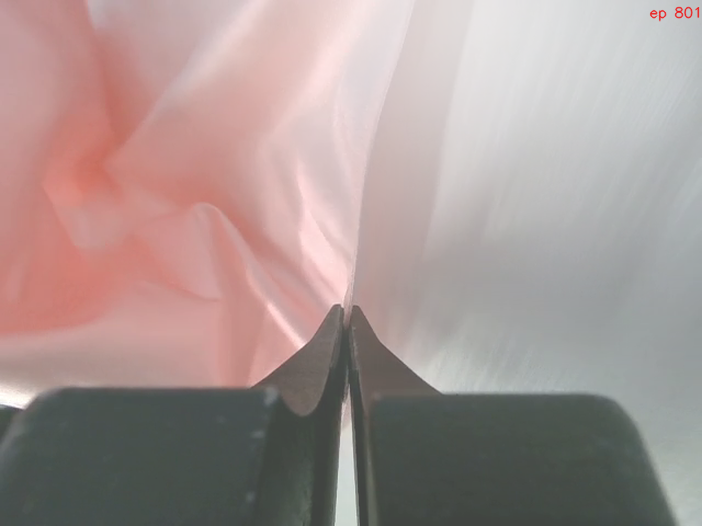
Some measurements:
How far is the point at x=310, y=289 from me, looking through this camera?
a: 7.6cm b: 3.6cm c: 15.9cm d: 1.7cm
c
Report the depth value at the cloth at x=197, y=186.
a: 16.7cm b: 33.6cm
a
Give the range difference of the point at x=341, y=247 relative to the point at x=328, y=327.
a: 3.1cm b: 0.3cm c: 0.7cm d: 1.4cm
a
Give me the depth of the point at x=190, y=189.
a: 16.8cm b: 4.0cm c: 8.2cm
a
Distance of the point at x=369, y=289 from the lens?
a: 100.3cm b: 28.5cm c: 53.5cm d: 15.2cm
d
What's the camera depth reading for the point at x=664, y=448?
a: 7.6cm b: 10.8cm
b
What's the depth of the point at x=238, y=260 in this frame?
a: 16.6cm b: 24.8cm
a
